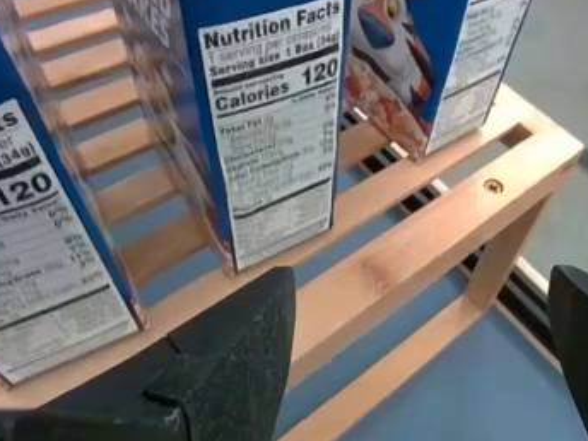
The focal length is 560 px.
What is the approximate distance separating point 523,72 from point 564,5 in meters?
0.559

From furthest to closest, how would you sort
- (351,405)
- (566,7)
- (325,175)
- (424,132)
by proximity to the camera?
(566,7), (351,405), (424,132), (325,175)

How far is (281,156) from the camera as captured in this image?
161mm

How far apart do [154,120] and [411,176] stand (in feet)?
0.336

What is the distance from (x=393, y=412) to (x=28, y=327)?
0.794 ft

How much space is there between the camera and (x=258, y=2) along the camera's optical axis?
0.119m

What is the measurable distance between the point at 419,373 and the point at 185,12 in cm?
29.5

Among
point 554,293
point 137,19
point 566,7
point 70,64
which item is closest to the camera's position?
point 554,293

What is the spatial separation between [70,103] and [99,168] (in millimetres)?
41

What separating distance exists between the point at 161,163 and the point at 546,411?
0.276m

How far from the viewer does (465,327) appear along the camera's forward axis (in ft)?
1.186

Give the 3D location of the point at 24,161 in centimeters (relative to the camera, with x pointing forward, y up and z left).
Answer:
(11.7, 1.2, 5.2)

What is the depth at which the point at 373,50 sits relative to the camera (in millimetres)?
221

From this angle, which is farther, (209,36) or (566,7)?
(566,7)

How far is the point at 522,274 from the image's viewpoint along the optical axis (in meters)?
0.377

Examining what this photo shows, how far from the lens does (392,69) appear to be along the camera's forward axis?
21.5cm

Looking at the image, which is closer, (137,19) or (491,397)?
(137,19)

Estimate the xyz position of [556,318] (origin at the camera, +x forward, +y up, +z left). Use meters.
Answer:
(0.097, -0.018, -0.048)

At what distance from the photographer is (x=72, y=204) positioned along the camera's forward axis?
13.2cm

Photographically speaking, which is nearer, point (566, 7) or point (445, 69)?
point (445, 69)

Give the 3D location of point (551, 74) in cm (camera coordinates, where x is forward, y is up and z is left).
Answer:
(187.9, 53.2, -93.2)

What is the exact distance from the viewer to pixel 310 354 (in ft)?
0.633

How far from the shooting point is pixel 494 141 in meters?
0.247
